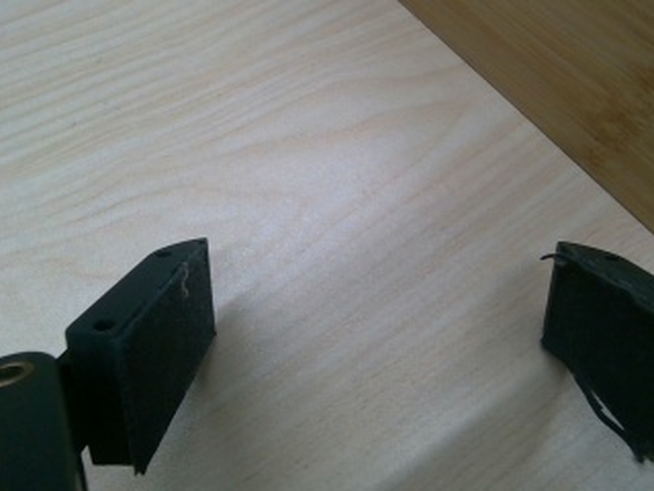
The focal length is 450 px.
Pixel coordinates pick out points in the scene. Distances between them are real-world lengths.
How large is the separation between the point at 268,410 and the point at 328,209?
5.2 centimetres

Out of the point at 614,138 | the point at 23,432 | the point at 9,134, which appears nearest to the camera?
the point at 23,432

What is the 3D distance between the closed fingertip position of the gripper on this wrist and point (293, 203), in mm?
30

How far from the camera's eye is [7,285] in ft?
0.36

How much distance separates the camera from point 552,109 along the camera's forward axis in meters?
0.12

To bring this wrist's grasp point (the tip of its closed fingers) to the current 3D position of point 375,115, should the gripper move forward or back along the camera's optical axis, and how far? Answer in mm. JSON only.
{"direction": "forward", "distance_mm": 19}

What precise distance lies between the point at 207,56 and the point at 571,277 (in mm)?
127

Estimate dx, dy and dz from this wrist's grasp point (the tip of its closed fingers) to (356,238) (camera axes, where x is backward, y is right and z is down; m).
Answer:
(0.000, -0.006, -0.009)

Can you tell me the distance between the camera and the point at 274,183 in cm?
12.2

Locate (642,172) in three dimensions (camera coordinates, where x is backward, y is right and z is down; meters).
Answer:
(-0.105, 0.077, -0.018)

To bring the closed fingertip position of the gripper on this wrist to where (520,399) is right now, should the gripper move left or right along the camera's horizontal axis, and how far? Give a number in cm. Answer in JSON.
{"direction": "right", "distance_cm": 2.8}

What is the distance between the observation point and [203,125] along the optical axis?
0.435 ft

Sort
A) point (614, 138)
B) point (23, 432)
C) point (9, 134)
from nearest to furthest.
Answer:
point (23, 432) < point (614, 138) < point (9, 134)

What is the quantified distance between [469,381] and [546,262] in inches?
1.45

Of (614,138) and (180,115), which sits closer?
(614,138)

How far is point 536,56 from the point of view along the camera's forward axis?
0.381 ft

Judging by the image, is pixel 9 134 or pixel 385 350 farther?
pixel 9 134

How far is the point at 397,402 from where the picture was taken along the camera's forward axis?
95 mm

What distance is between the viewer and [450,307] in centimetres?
10.4

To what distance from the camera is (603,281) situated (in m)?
0.07

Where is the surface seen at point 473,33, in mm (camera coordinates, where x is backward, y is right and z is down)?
(-132, 44, -64)

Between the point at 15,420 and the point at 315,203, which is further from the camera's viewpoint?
the point at 315,203

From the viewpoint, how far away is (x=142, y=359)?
0.218 feet

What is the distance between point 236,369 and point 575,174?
10.3 centimetres

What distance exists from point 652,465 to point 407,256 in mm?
66

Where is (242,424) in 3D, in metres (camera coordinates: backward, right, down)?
(-0.094, -0.018, 0.038)
